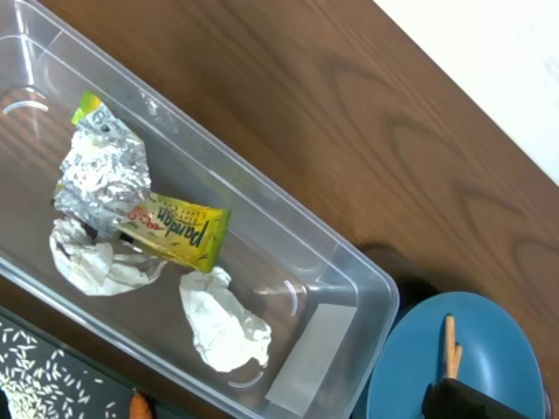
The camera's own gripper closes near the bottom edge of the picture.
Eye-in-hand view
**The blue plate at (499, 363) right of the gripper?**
yes

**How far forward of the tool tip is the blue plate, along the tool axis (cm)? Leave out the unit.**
26.3

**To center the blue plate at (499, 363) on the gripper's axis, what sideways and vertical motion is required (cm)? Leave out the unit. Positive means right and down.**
(27.5, 21.6)

